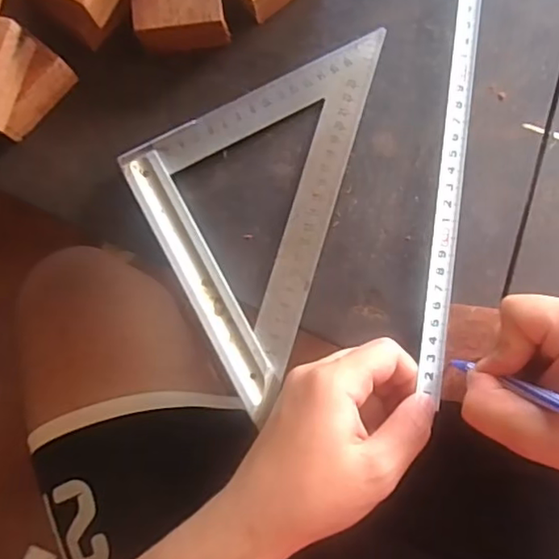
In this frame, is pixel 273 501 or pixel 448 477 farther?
pixel 448 477

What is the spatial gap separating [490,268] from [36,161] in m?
0.29

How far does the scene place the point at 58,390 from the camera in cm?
56.0

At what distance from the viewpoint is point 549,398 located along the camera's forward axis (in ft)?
0.85

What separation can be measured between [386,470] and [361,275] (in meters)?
0.13

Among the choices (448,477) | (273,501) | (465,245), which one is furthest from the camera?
(448,477)

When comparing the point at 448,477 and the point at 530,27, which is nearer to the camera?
the point at 530,27

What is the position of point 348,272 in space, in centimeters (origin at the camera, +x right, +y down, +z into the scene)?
(4.6, -0.5, 37.2)

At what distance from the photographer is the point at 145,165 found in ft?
1.24

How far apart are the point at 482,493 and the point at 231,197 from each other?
304mm

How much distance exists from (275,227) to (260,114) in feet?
0.24

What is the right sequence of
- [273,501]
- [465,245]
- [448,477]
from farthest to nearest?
[448,477], [465,245], [273,501]

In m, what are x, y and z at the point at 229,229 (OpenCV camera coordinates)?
(-0.029, -0.032, 0.382)

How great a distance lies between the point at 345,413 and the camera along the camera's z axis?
296 millimetres

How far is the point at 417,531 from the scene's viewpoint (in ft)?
1.49

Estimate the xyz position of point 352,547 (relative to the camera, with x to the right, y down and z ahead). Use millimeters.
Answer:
(59, 206, 453)

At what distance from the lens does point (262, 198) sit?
38.1 centimetres

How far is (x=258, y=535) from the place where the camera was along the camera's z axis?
28.7 centimetres

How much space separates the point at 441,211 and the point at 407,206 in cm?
4.0

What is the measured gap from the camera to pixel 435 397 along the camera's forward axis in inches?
12.88

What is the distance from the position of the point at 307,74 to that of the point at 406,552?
35.9cm

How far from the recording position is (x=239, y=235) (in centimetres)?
38.0
